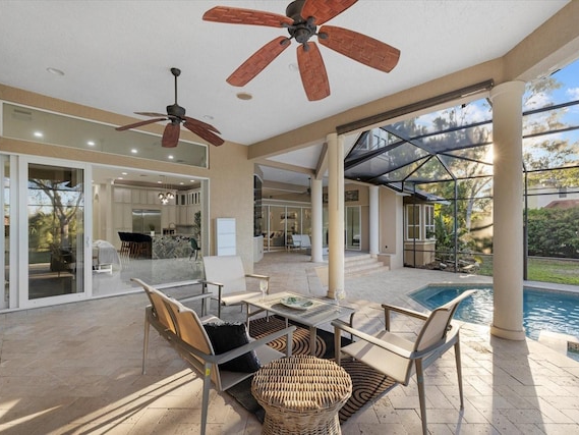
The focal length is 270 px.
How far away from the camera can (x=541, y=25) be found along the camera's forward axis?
2410 millimetres

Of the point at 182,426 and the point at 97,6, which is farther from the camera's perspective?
the point at 97,6

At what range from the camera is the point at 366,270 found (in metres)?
8.12

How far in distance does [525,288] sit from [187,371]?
7300 mm

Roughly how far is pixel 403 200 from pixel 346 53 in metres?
8.85

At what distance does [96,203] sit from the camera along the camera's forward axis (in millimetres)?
10631

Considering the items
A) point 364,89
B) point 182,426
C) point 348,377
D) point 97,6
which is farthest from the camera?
point 364,89

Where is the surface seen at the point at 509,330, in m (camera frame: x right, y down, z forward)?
(2.43, 1.25, 2.90)

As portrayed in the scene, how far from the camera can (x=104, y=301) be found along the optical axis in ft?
15.0

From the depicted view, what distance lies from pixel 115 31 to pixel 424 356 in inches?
151

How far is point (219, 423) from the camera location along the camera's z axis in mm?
1755

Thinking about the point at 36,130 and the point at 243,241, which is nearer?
the point at 36,130

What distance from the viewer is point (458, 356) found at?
191 cm

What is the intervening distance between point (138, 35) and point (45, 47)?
1.17 m

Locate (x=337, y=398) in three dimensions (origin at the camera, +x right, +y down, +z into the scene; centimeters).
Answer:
(23, 85, 126)

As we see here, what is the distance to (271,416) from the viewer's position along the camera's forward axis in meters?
1.33

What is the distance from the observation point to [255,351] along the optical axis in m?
2.04

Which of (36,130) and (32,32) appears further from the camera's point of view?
(36,130)

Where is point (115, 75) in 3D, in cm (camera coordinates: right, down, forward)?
(-224, -183, 355)

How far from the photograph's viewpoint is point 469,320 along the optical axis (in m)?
4.48

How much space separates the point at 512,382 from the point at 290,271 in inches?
211

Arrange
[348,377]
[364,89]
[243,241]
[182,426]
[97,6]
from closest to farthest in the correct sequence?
1. [348,377]
2. [182,426]
3. [97,6]
4. [364,89]
5. [243,241]

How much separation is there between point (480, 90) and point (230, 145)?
16.0 ft
